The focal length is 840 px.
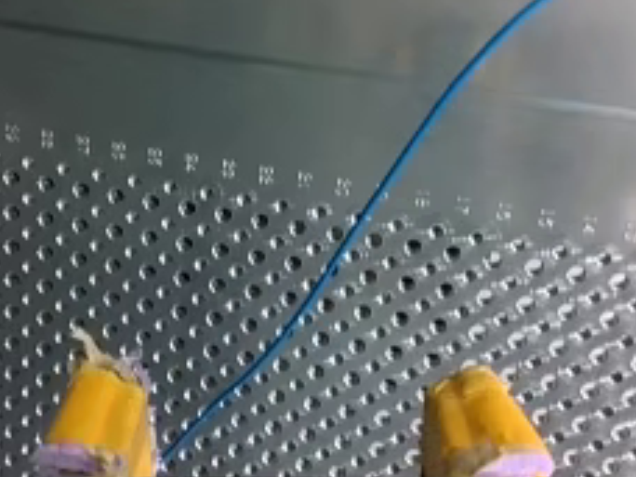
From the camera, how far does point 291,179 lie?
42.8 cm

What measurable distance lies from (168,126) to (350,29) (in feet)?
0.343

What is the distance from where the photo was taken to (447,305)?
1.424ft

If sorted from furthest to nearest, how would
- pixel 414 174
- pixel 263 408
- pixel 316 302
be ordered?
1. pixel 263 408
2. pixel 316 302
3. pixel 414 174

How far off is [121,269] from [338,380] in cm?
13.5

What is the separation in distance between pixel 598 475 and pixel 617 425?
1.26 inches

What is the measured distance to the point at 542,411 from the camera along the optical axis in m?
0.444

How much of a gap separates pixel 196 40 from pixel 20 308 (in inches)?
7.39

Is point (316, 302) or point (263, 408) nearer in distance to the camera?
point (316, 302)

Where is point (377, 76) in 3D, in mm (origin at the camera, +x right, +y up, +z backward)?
(28, 77, -405)

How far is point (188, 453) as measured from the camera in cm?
48.9

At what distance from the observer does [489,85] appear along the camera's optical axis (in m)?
0.398

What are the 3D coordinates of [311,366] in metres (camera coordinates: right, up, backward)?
(-0.004, -0.071, -0.459)

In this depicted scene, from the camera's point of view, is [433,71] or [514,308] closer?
[433,71]

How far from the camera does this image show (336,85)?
40.9 centimetres

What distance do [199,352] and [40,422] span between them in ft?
0.380

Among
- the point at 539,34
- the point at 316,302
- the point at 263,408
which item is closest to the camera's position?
the point at 539,34

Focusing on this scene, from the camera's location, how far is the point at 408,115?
40.8cm

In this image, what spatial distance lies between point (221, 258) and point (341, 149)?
88mm

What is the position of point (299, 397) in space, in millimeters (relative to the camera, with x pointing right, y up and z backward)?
(-10, -89, -465)

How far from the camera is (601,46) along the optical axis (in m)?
0.385

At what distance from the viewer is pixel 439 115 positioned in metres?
0.395

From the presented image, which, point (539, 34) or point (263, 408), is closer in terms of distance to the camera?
point (539, 34)
